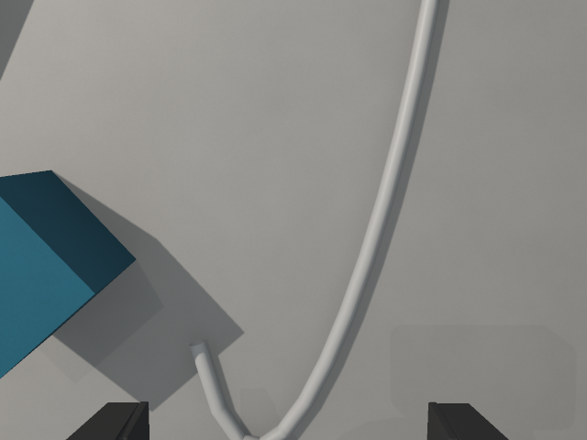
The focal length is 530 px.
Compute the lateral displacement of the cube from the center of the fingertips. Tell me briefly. Roughly 7.3 centimetres to the left.
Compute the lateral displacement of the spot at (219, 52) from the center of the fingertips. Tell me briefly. Roughly 2.6 centimetres to the left.
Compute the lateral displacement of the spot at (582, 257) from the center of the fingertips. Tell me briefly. Roughly 11.8 centimetres to the right.
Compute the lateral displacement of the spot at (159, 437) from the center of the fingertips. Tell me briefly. Roughly 5.4 centimetres to the left.
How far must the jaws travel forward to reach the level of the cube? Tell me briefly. The cube: 4.1 centimetres.
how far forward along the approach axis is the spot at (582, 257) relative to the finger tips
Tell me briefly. 9.1 centimetres more.
